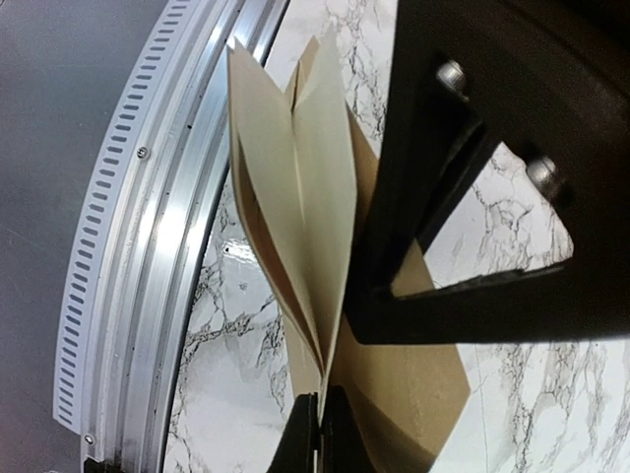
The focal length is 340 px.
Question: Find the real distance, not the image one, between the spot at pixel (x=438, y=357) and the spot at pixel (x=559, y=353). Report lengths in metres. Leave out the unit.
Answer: 0.269

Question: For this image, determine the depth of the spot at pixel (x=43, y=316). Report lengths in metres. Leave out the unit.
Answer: 0.254

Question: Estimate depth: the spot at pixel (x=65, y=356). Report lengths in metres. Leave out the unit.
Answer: 0.250

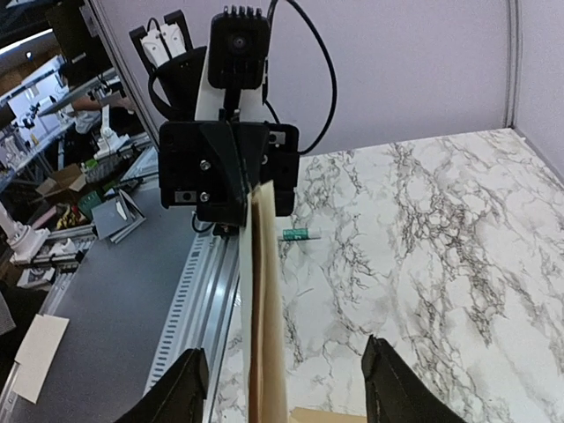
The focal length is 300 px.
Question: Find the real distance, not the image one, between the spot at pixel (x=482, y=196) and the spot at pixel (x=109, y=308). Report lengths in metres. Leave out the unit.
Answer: 0.803

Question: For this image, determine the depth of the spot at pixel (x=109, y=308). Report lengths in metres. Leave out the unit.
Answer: 0.561

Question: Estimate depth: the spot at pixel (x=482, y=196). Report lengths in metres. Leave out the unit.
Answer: 0.509

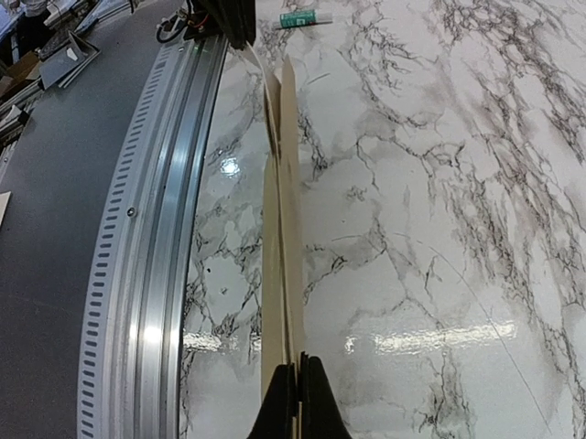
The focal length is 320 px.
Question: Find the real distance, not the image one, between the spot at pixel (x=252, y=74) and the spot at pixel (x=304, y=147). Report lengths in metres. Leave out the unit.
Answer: 0.136

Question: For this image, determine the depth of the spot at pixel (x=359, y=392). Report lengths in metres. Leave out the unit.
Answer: 0.194

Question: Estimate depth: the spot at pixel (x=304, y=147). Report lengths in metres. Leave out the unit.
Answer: 0.288

